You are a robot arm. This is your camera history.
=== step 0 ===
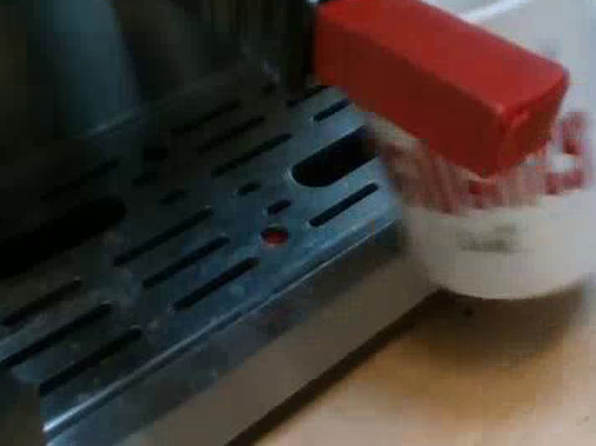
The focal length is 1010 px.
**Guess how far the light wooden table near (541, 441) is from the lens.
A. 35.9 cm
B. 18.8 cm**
A

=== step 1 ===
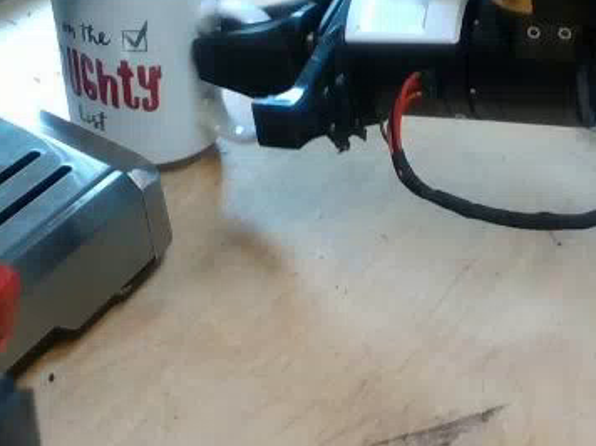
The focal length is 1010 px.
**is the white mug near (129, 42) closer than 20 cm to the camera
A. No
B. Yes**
A

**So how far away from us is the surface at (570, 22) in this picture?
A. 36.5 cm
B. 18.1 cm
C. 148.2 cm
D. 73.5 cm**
A

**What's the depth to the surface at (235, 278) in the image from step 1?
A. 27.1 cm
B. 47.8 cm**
B

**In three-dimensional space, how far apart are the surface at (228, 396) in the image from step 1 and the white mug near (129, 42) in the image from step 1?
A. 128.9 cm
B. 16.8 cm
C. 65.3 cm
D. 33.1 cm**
B

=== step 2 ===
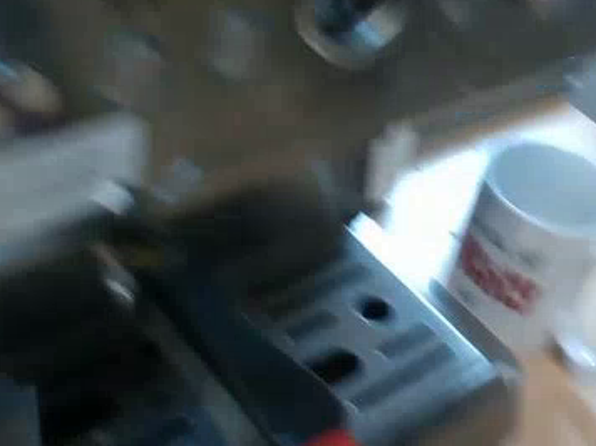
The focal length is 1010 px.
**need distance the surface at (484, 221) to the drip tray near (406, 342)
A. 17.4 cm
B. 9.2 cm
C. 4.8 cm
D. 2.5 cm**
B

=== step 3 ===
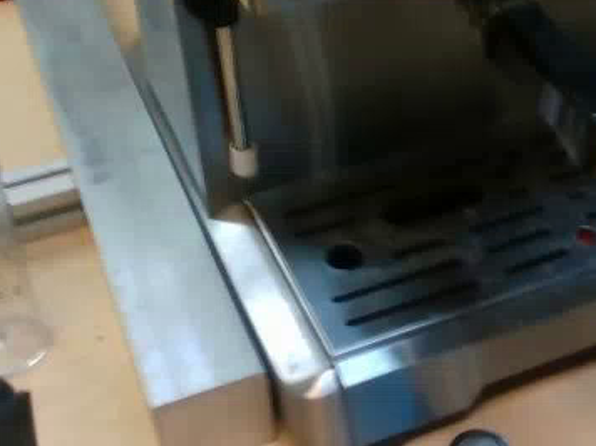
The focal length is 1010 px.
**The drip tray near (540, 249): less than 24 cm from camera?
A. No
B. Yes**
A

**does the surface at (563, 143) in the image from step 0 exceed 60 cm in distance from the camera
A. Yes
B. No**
B

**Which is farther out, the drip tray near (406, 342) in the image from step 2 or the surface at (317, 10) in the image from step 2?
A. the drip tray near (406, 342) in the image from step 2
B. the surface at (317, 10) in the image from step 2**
A

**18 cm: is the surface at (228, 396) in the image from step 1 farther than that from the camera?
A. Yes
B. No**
A

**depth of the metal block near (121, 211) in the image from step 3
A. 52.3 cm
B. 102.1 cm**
A

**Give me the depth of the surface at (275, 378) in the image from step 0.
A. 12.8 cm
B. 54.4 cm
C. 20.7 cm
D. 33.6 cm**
D

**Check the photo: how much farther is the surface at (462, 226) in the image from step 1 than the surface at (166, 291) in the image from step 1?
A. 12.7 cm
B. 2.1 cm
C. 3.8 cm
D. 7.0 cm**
D

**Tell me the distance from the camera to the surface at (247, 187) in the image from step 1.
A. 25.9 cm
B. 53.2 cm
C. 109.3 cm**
B

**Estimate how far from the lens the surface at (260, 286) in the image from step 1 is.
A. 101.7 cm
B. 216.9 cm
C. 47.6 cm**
C

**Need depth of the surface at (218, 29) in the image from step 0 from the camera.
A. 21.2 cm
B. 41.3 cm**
A

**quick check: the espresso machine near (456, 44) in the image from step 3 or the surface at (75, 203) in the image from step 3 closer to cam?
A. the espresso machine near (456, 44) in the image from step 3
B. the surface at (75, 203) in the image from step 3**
A

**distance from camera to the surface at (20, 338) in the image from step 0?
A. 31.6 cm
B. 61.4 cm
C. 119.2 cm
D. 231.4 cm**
A

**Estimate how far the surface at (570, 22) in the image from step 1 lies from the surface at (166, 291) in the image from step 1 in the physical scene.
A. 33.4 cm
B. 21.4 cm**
B

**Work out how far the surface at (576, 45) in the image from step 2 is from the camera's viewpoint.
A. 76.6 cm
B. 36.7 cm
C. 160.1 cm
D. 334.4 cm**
B

